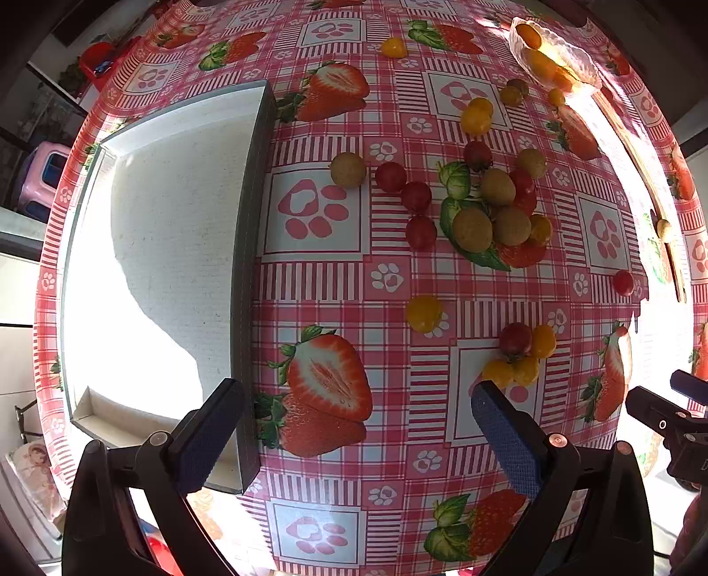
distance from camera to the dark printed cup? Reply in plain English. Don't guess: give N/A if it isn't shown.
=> N/A
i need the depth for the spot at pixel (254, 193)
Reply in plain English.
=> Measured from the camera, the spot at pixel (254, 193) is 16.1 centimeters away.
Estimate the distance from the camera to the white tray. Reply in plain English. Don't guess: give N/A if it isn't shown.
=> The white tray lies at roughly 17.5 centimeters from the camera.
